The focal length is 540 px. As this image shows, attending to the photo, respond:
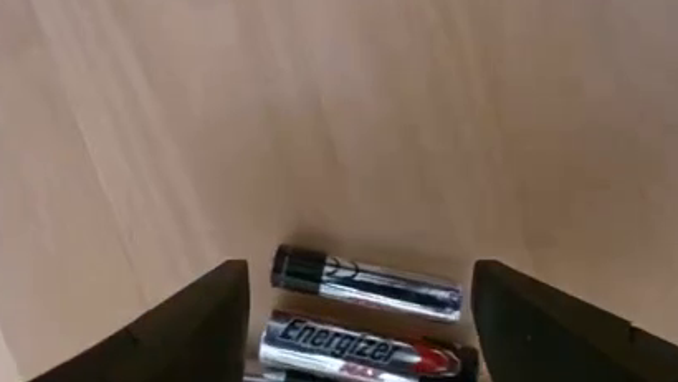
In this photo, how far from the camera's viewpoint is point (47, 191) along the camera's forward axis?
0.439 ft

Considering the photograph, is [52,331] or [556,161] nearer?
[556,161]

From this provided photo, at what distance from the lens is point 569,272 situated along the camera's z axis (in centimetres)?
12.1

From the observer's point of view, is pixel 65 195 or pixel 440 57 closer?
pixel 440 57

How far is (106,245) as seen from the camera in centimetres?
13.5

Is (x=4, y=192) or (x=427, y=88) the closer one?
(x=427, y=88)

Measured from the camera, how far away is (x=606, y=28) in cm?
10.7

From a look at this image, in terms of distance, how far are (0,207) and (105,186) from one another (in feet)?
0.10

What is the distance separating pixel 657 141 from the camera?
111 mm

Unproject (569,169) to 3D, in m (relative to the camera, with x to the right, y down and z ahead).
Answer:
(0.049, -0.005, 0.115)

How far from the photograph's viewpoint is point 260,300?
132 mm

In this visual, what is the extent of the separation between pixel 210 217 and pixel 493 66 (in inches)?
2.88

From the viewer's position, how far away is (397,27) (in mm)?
113

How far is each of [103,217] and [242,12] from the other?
0.204ft

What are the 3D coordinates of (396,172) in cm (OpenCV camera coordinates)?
(1.3, -0.4, 12.0)

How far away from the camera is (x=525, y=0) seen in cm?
10.8

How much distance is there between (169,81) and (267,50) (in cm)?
2.4

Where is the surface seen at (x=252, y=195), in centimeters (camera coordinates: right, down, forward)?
(-2.1, 0.1, 12.6)

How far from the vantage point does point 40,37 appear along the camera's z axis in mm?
124

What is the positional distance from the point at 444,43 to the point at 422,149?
23 millimetres

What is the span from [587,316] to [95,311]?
0.392 feet
